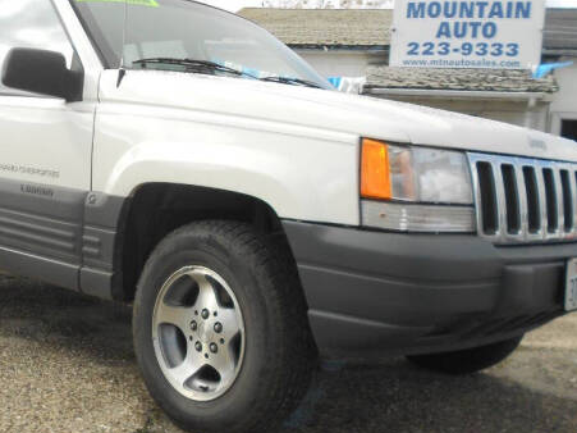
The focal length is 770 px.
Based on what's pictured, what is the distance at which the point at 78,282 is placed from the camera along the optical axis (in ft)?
10.5

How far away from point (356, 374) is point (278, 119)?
1.68 meters

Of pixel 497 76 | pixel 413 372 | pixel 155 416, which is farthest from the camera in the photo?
pixel 497 76

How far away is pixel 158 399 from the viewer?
287cm

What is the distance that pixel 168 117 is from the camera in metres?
2.90

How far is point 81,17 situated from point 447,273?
1.98 m

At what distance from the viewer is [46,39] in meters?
3.44

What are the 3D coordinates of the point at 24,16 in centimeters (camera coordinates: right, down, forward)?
(-123, -94, 361)

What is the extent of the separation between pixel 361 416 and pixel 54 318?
6.87 ft

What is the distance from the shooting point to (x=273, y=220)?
2863mm

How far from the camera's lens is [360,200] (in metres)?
2.39

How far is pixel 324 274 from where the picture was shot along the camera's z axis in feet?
7.93

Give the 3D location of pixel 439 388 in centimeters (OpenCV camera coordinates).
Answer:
(72, 82, 370)

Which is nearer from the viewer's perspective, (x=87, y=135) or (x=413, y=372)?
(x=87, y=135)

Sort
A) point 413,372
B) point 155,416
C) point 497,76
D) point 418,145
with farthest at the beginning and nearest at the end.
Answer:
point 497,76 → point 413,372 → point 155,416 → point 418,145

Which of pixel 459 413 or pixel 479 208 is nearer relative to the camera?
pixel 479 208

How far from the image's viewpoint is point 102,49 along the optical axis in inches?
128

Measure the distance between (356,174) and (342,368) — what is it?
174cm

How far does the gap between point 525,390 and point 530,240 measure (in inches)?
52.5

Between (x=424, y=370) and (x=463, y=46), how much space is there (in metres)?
10.8

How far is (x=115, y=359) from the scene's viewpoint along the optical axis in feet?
12.1

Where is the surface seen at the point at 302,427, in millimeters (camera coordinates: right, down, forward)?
(56, 822, 2980)
